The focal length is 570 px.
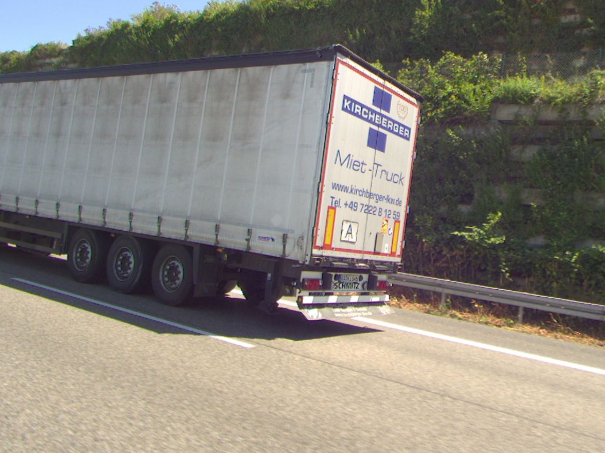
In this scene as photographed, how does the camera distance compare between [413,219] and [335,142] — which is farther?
[413,219]

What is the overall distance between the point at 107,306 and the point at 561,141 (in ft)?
41.1

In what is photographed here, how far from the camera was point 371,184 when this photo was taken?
295 inches

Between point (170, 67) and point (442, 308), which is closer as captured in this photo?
point (170, 67)

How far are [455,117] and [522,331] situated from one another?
16.6 feet

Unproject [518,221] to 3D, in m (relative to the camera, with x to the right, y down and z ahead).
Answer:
(6.15, -0.15, 15.40)

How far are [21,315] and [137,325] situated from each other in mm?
1370

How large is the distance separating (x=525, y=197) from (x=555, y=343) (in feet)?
20.2

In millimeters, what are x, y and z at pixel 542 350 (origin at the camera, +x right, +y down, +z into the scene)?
(4266, 2125, 9518)

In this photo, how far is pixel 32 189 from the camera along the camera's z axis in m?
12.8

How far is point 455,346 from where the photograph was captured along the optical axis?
29.4 feet

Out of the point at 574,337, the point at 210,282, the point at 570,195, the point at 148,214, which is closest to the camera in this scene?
the point at 210,282

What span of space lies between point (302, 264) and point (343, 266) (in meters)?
1.33

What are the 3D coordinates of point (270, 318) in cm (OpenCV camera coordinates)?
(-52, 151, 983)

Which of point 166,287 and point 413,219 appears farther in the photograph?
point 166,287

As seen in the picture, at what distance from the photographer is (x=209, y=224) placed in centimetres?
925

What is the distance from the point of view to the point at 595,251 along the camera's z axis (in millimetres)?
13484

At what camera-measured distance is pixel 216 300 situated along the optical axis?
9065 mm

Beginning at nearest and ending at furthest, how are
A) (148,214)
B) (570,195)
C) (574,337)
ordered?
(148,214) < (574,337) < (570,195)

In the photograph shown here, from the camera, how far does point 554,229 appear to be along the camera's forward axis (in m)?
14.7

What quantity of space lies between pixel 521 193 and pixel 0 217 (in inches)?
526

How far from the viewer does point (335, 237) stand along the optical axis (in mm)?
7634

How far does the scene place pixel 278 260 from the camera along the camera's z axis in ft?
29.8
